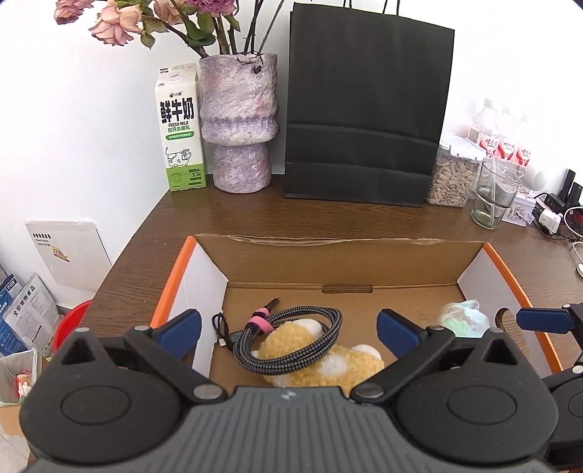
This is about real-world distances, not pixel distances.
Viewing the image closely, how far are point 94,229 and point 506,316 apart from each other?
0.95 metres

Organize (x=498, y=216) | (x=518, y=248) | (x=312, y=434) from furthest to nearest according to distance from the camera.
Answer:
(x=498, y=216)
(x=518, y=248)
(x=312, y=434)

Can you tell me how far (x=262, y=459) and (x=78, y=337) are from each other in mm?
77

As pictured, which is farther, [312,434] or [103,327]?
[103,327]

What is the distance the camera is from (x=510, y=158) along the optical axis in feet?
1.46

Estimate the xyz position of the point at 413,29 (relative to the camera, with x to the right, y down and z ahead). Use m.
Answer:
(0.182, -0.311, 0.294)

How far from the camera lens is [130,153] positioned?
1.775 feet

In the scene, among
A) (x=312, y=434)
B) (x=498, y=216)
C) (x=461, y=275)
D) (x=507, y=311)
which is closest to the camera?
(x=312, y=434)

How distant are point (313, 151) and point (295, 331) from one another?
308 mm

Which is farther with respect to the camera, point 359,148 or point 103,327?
point 359,148

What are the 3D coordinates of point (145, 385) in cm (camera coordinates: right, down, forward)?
(-3.6, 3.7, 5.4)

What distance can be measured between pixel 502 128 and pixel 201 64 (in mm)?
589

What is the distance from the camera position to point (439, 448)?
36 millimetres

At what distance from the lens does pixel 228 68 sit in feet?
1.11

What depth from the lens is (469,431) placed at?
3.7 centimetres

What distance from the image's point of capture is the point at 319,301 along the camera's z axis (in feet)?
0.94

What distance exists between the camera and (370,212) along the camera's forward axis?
17.48 inches

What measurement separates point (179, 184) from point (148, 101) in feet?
0.68

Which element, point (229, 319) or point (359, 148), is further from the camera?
point (359, 148)

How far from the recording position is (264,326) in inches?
8.97

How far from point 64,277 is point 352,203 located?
1116 millimetres

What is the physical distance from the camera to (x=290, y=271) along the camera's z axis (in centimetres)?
28.8

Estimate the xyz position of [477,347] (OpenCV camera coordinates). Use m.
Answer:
(0.063, 0.037, 0.072)
